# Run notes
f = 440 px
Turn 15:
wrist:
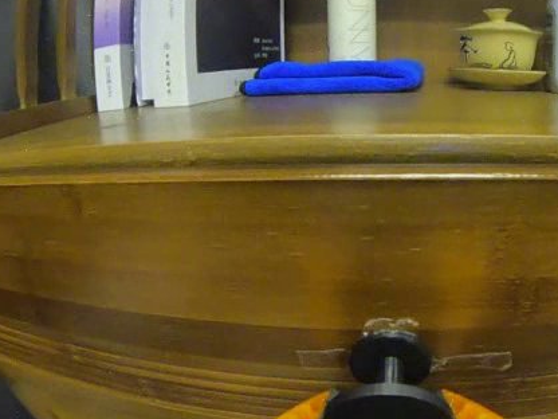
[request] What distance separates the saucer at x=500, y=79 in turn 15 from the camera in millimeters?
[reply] Approximately 306 millimeters
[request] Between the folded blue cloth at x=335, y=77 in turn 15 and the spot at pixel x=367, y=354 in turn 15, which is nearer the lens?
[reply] The spot at pixel x=367, y=354 in turn 15
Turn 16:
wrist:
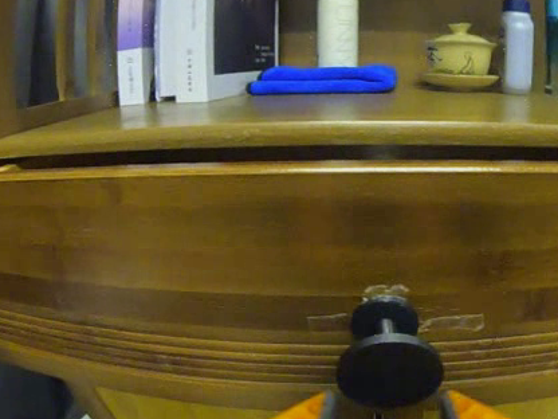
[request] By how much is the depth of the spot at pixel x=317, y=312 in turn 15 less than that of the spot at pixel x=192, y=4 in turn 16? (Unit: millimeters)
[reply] 192 millimeters
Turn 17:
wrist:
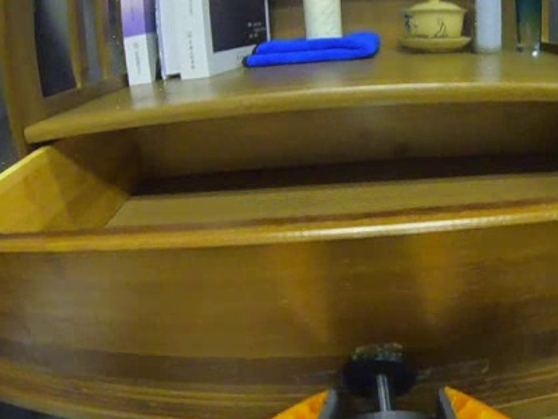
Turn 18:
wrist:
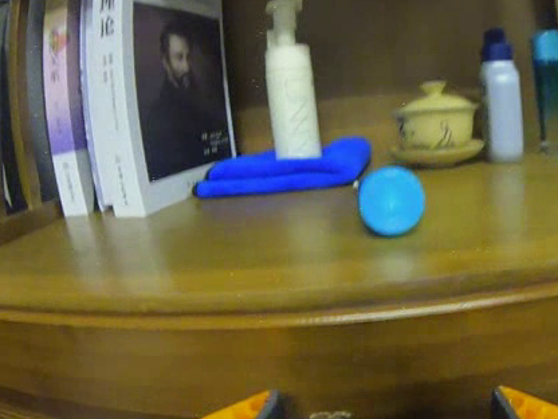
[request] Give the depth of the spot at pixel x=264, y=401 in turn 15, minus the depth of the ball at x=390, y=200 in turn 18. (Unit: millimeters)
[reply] -29 millimeters
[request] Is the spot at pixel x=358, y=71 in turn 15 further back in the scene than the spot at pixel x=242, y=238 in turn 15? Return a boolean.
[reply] True
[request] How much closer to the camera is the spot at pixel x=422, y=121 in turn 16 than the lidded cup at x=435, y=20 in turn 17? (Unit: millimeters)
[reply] 206 millimeters
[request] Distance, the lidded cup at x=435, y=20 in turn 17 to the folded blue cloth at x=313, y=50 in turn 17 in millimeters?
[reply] Approximately 140 millimeters
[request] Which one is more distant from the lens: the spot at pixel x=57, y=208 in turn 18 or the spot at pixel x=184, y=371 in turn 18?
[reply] The spot at pixel x=57, y=208 in turn 18
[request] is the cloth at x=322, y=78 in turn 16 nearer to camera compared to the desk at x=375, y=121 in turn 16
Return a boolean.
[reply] False
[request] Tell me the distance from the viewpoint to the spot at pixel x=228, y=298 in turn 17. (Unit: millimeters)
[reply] Approximately 148 millimeters
